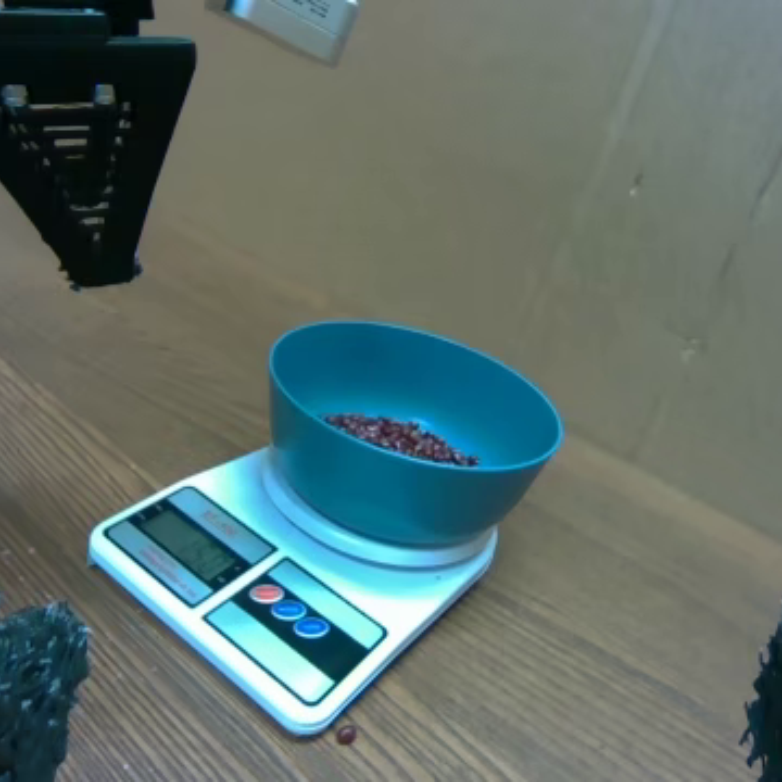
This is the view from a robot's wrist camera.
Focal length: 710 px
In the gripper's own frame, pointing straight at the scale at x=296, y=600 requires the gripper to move down.
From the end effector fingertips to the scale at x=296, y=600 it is 10 inches.
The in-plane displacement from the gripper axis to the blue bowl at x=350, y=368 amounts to 2 inches left and 4 inches down.
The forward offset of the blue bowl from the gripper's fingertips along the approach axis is 14 inches.
